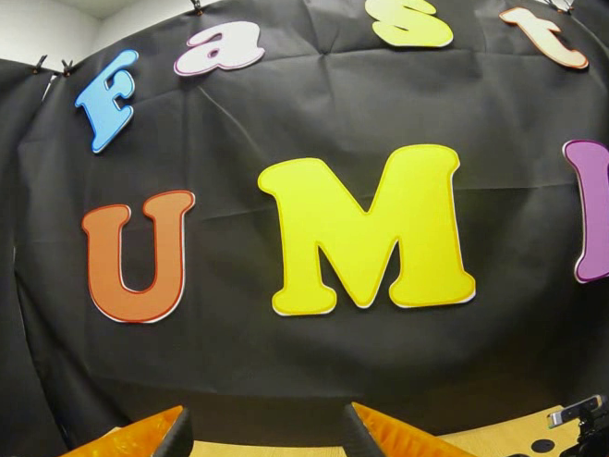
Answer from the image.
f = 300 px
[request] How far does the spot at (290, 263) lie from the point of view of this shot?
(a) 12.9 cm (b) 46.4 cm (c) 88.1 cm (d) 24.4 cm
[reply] (b) 46.4 cm
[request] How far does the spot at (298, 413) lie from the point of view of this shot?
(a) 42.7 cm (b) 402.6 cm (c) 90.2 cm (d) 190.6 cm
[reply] (a) 42.7 cm
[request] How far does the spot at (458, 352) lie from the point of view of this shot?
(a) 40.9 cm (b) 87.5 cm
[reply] (a) 40.9 cm
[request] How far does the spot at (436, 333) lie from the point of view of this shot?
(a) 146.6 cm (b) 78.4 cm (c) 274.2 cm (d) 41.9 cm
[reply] (d) 41.9 cm
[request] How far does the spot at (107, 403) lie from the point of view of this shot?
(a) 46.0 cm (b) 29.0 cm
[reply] (a) 46.0 cm
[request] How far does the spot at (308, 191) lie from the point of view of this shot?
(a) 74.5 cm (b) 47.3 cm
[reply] (b) 47.3 cm
